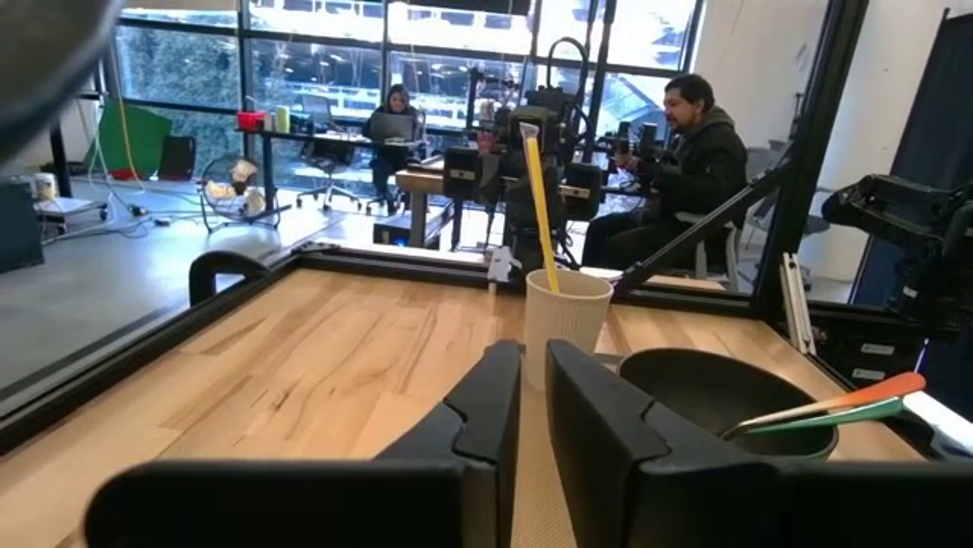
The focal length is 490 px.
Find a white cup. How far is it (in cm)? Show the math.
Pixel: (566, 314)
Endpoints: (524, 329), (599, 332)
Apparent size = √((599 - 524)² + (332 - 329)²) = 75 px
Actual size ≈ 7.2 cm
Depth = focal length · actual size / apparent size = 490 · 7.2 / 75 = 47.0 cm
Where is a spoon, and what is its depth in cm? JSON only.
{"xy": [906, 382], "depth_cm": 33.2}
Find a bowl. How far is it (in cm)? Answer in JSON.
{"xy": [710, 387], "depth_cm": 41.5}
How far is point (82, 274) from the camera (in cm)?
301.2
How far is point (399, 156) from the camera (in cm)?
380.1
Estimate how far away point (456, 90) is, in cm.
404.4
